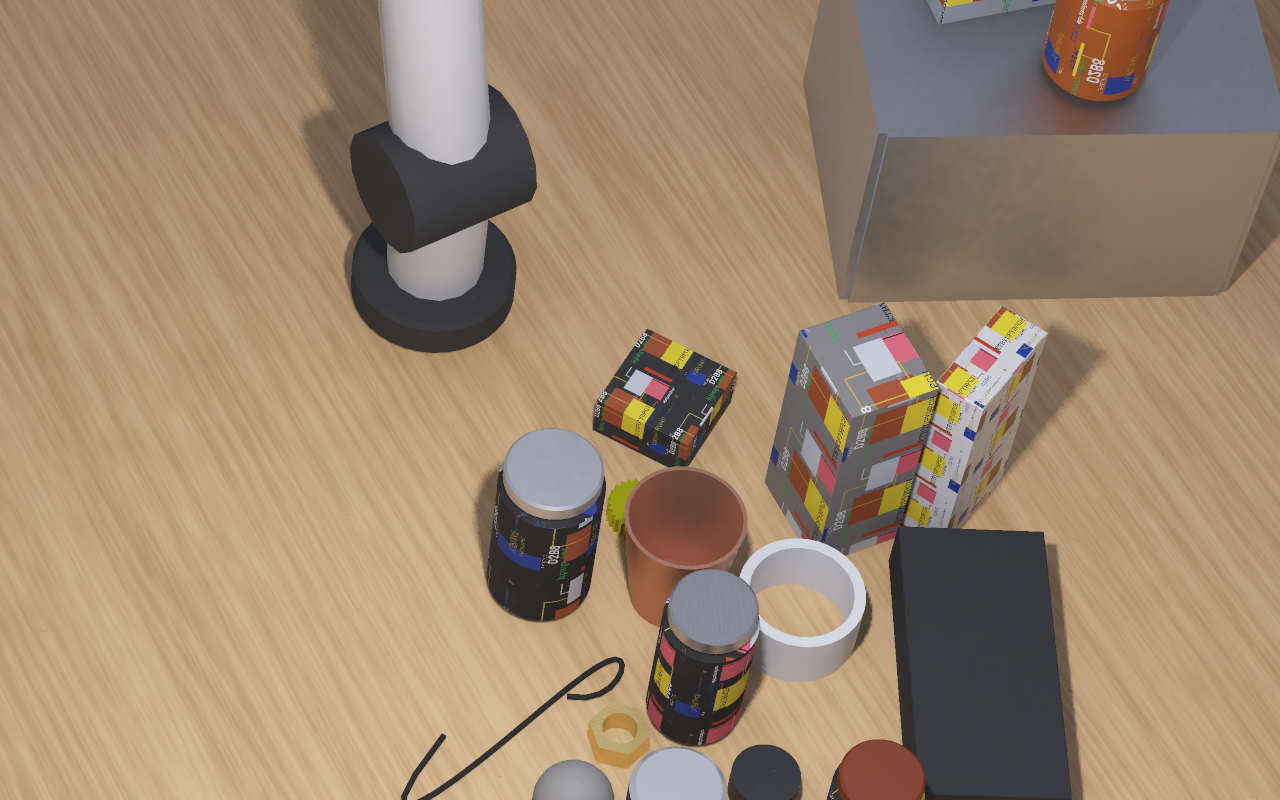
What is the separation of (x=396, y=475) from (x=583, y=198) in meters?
0.306

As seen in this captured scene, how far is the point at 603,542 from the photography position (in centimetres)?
264.6

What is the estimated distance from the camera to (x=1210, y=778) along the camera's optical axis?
2.580 metres

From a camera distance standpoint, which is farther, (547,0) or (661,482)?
(547,0)

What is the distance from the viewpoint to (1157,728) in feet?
8.530

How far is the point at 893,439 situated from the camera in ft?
8.370

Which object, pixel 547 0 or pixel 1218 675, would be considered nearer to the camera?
pixel 1218 675

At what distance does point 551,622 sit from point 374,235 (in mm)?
350

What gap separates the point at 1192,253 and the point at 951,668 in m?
0.437

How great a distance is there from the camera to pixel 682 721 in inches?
99.37

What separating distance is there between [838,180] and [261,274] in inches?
17.74

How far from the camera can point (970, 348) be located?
2.554 metres

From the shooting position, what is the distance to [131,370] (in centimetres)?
269.4

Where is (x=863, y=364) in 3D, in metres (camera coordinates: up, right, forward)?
(0.025, 0.157, 2.527)

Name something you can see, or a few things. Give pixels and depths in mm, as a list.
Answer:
- box (664, 400): 2678 mm
- cup (678, 532): 2618 mm

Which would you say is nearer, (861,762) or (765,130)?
(861,762)

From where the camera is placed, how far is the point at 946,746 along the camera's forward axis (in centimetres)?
251.8

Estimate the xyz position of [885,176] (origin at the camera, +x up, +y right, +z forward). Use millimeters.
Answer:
(166, 182, 2676)
